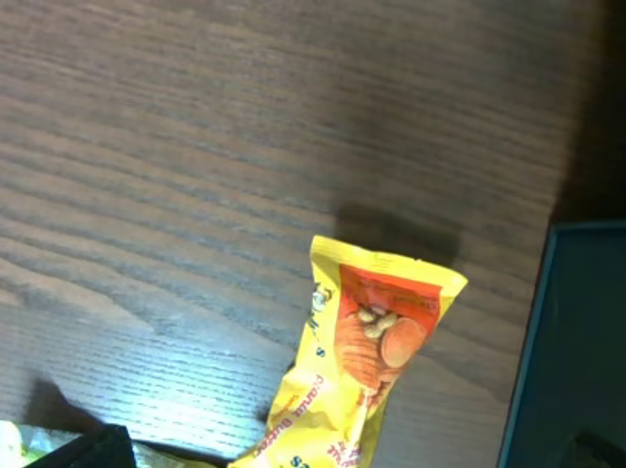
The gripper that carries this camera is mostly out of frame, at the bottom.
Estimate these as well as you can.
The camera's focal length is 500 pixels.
The forward distance from the fingertips along the gripper's axis to the packet seen at (386, 293) is 10 centimeters.
The side of the gripper that the packet seen at (386, 293) is on is the right.
